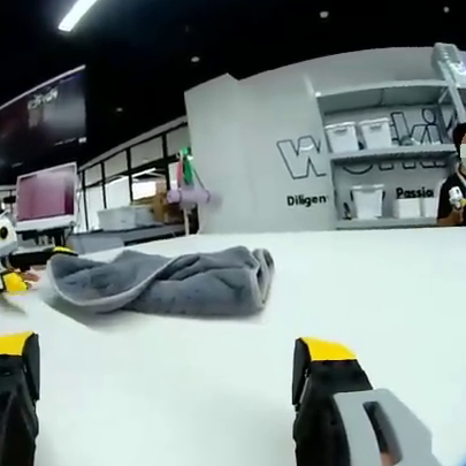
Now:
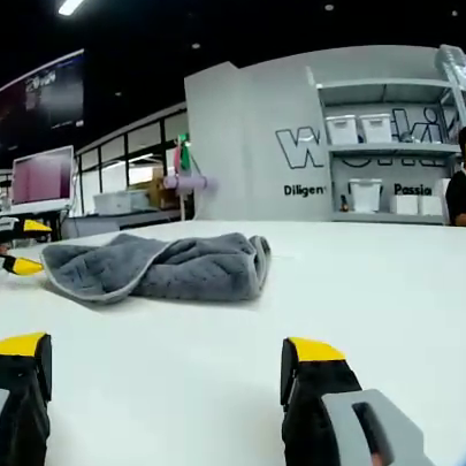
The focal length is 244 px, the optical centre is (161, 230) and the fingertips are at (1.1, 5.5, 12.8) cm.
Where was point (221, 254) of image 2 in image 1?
[224, 269]
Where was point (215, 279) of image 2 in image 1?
[219, 293]
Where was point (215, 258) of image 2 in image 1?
[218, 273]
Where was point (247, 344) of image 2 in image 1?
[252, 356]
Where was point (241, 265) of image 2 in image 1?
[244, 280]
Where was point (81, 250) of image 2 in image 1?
[87, 264]
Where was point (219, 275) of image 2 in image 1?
[222, 290]
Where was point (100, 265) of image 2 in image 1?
[105, 280]
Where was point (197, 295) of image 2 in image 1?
[201, 309]
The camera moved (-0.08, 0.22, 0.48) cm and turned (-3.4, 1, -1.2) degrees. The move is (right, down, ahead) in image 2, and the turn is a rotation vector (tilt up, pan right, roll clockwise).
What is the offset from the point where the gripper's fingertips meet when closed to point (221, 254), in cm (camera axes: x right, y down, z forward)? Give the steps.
Match in image 1: (224, 269)
Lens distortion: small
Without the rotation = (224, 269) rotated by (3.4, -1, 1.2) degrees = (218, 255)
Parallax in x = 218 - 221 = -3 px, too small to triangulate
Depth by eye ~ 25.0 cm
Right of the camera ~ 6.3 cm
Down from the camera ~ 2.6 cm
Offset = (right, down, depth) - fingertips = (6.3, 2.6, 25.0) - (1.1, 5.5, 12.8) = (5.2, -2.9, 12.2) cm
Would the fingertips close on that exact spot? no
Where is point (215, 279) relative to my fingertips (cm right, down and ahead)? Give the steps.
Match in image 1: (219, 293)
Lens distortion: small
Without the rotation = (219, 293) rotated by (3.4, -1, 1.2) degrees = (213, 279)
Parallax in x = 213 - 215 = -2 px, too small to triangulate
Depth by eye ~ 24.2 cm
Right of the camera ~ 5.5 cm
Down from the camera ~ 5.0 cm
Offset = (right, down, depth) - fingertips = (5.5, 5.0, 24.2) - (1.1, 5.5, 12.8) = (4.4, -0.5, 11.4) cm
Would the fingertips close on that exact spot? no
